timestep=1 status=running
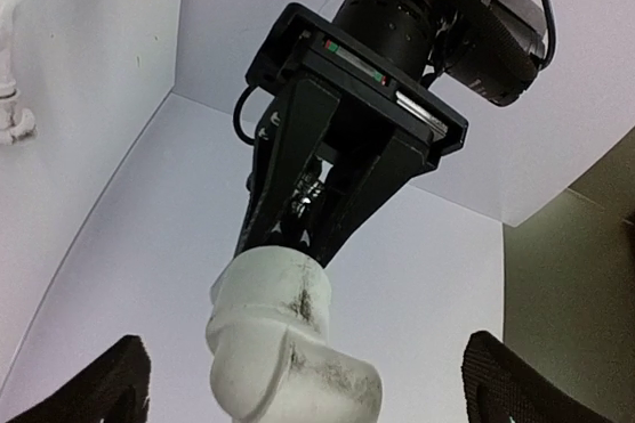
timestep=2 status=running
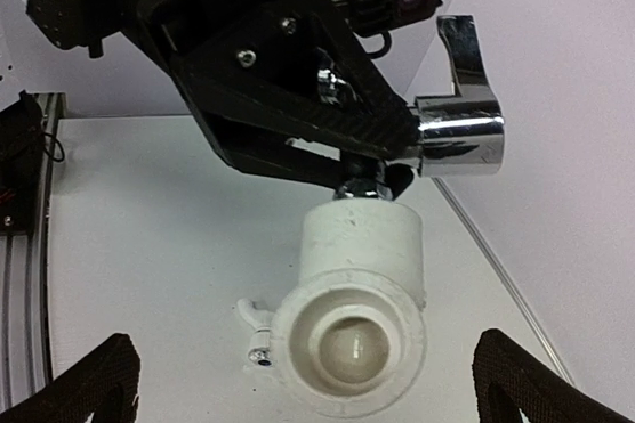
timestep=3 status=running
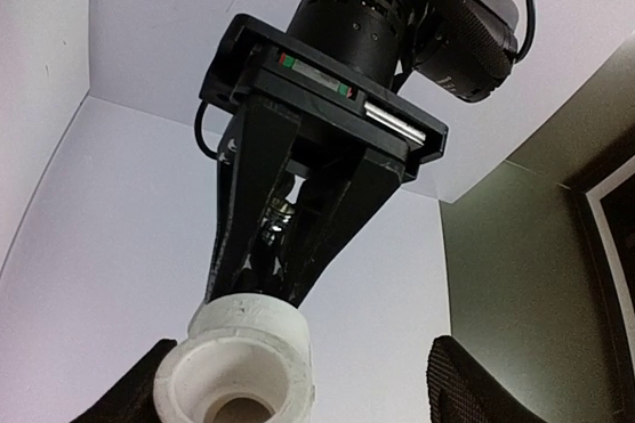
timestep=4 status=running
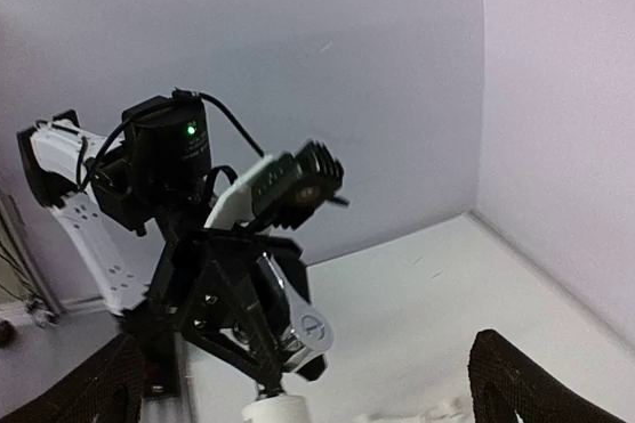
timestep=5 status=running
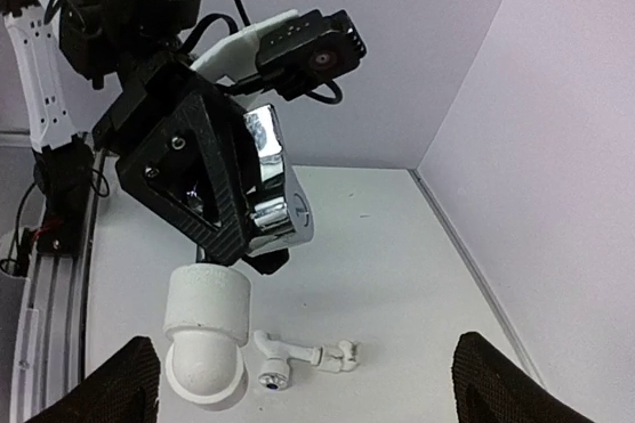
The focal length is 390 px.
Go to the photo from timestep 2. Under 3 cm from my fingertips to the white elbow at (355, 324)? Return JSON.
{"value": true}
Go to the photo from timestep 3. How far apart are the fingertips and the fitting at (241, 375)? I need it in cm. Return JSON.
{"value_cm": 2}
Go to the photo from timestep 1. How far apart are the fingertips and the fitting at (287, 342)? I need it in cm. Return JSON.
{"value_cm": 1}
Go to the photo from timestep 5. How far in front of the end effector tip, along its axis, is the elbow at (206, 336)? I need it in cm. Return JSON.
{"value_cm": 3}
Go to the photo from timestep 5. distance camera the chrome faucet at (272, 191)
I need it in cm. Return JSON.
{"value_cm": 17}
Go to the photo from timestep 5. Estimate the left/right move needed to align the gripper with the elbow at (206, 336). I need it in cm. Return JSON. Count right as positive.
{"right_cm": -4}
